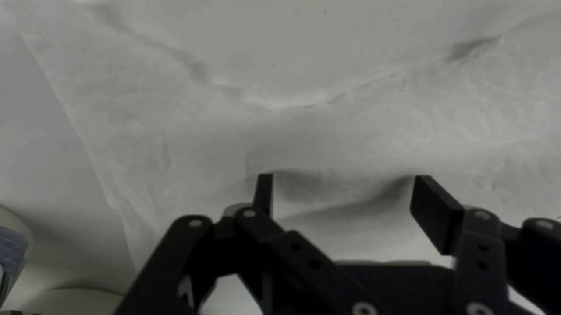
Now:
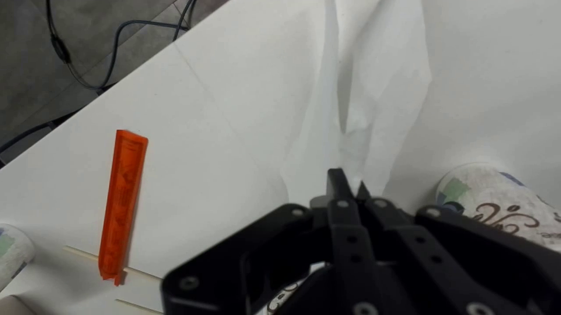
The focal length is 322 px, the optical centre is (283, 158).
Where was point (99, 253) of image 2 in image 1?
out of view
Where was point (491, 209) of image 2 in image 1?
out of view
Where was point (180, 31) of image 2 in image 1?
out of view
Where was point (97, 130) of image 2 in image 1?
out of view
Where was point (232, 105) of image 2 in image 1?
out of view
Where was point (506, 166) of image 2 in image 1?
[3, 198]
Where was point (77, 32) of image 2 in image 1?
out of view
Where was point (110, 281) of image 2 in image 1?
out of view
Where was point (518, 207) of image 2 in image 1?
out of view
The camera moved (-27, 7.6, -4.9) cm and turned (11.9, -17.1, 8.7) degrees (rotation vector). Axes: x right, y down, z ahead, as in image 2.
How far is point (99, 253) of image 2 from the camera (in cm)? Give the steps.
Match in image 1: out of view, so can't triangulate
Depth by eye ≈ 37.7 cm
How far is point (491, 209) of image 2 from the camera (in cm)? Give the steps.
Match in image 1: out of view, so can't triangulate
Depth by eye ≈ 20.0 cm
